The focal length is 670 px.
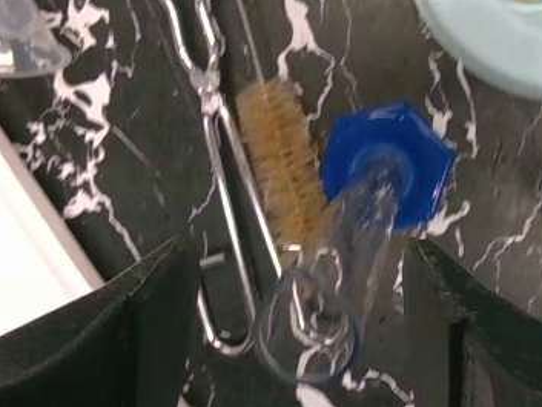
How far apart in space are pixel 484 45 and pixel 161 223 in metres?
0.213

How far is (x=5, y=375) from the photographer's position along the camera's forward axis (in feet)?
0.249

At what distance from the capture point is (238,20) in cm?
27.8

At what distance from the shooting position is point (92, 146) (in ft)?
1.016

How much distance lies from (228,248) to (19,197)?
3.90 inches

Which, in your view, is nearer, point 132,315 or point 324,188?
point 132,315

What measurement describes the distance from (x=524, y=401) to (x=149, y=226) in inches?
10.61

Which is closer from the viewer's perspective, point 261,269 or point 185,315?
point 185,315

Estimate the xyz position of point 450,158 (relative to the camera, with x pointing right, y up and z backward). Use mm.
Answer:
(73, 18, -264)

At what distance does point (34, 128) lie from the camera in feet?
1.033

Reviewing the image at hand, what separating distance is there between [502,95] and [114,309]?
20.3cm

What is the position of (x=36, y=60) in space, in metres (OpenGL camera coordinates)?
(-0.103, 0.064, -0.303)

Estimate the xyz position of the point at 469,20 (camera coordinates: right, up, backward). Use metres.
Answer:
(0.037, 0.034, -0.119)

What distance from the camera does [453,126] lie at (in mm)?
266

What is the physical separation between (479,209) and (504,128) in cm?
3.5

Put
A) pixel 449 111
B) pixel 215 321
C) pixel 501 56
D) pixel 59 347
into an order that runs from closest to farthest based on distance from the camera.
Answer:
pixel 59 347, pixel 501 56, pixel 449 111, pixel 215 321

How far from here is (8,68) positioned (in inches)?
11.98

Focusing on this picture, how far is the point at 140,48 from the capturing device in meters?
0.292

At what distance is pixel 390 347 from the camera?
0.296 meters

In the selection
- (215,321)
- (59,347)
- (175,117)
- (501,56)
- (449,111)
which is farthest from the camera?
(215,321)

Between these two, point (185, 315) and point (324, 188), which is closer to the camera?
point (185, 315)

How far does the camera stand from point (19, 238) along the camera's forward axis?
1.063ft

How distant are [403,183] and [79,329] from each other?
0.189m
